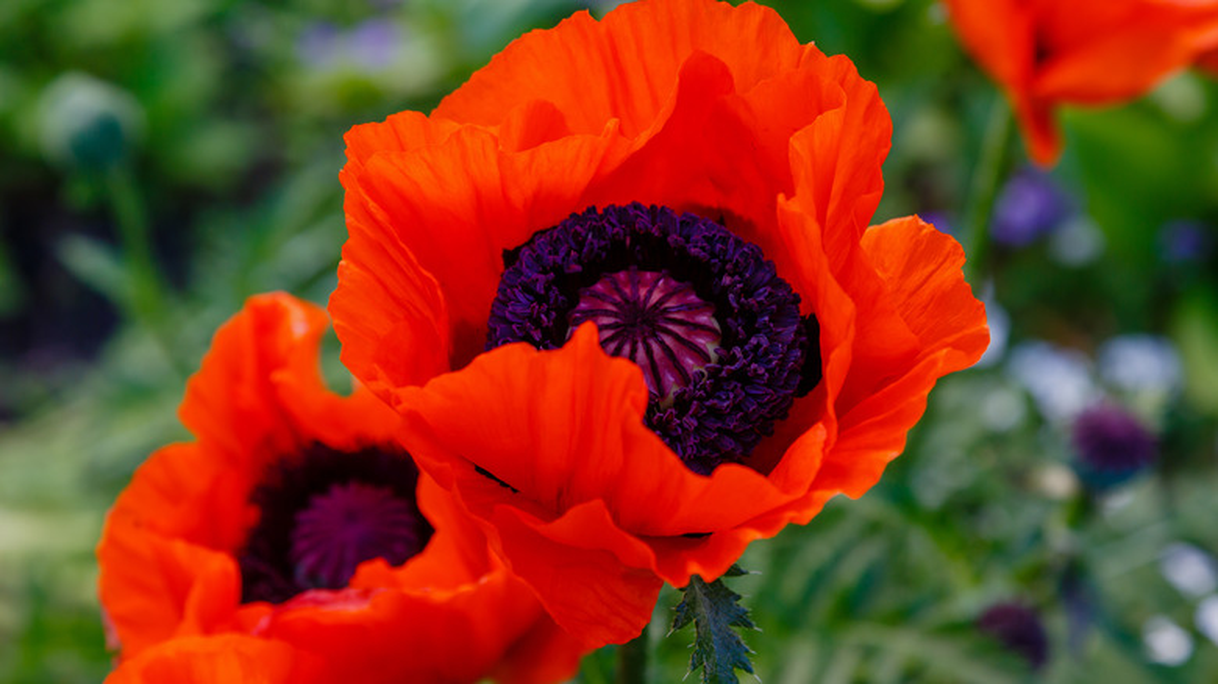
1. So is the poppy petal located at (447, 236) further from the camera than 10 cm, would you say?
yes
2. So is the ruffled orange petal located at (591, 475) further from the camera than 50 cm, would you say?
no
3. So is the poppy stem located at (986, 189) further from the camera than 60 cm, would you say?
no
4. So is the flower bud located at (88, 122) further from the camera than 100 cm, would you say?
no
